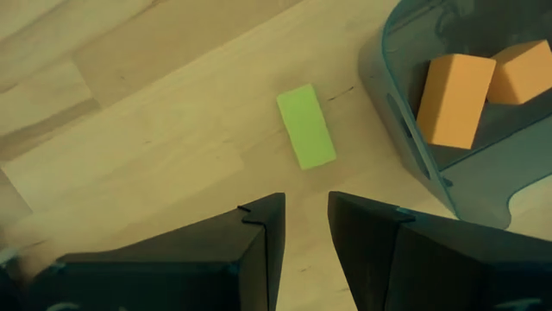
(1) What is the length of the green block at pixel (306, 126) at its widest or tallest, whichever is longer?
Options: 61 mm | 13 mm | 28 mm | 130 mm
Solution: 61 mm
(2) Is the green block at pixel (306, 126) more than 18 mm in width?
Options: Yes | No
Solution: Yes
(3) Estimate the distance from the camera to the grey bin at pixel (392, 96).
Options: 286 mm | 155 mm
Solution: 155 mm
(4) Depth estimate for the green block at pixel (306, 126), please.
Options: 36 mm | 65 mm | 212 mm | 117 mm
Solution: 212 mm
